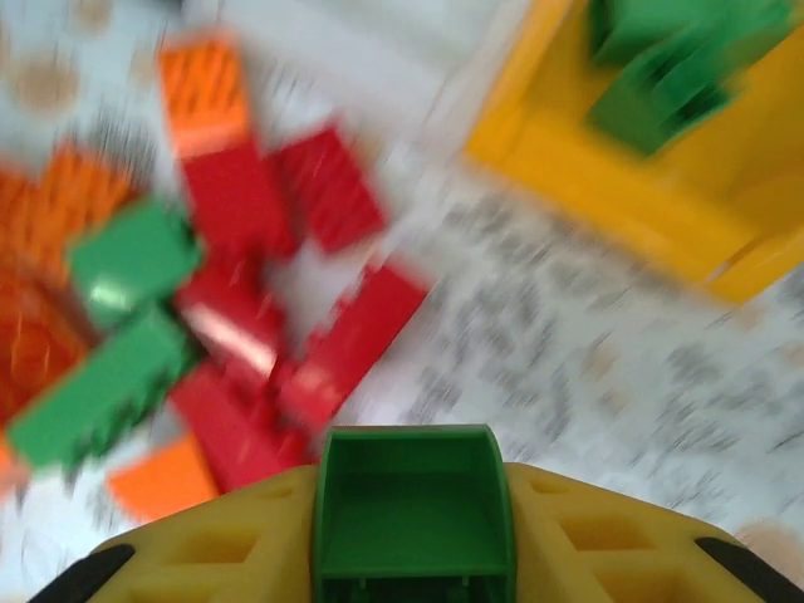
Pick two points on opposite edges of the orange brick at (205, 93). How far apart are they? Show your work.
Actual span ≈ 3.3 cm
Edges: (163, 101), (243, 86)
Span in the image = sqrt((243 - 163)^2 + (101 - 86)^2) = 81 px
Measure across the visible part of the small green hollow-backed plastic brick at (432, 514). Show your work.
Actual span ≈ 3.1 cm
Edges: (315, 514), (511, 514)
Span in the image = 511 - 315 = 196 px
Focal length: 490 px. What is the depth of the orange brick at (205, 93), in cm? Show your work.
Depth = focal length * actual span / span in the image = 490 * 3.3 / 81 = 20.0 cm
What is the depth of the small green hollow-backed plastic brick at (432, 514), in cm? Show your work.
Depth = focal length * actual span / span in the image = 490 * 3.1 / 196 = 7.8 cm
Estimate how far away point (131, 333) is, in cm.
16.8
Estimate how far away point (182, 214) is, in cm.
17.7
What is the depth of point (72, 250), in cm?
17.2
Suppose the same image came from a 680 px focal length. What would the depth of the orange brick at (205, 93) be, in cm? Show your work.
Depth = focal length * actual span / span in the image = 680 * 3.3 / 81 = 27.7 cm
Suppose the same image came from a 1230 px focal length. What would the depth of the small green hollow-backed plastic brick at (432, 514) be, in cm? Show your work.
Depth = focal length * actual span / span in the image = 1230 * 3.1 / 196 = 19.5 cm
